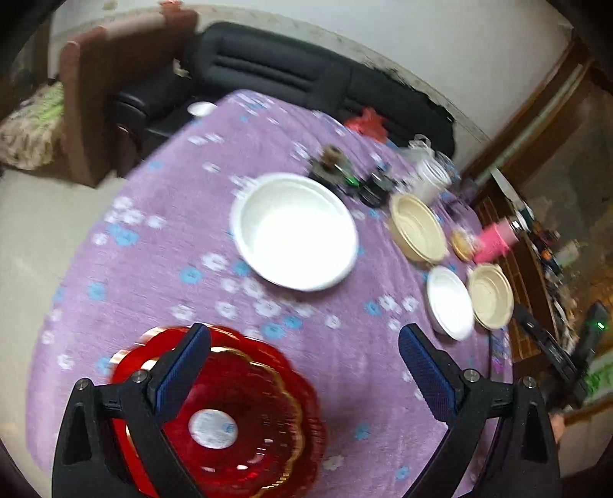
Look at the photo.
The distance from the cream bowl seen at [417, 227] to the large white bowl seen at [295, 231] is 29 cm.
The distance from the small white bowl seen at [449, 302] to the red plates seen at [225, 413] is 40 cm.
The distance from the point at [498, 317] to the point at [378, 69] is 153 cm.
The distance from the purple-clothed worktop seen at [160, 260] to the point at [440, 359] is 27 cm.
